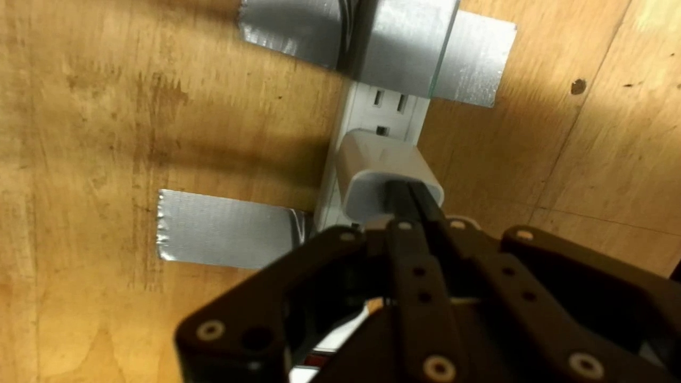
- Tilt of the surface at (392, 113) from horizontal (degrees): 1
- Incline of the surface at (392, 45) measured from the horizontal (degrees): 1
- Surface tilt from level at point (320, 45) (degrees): 1
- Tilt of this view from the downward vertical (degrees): 22
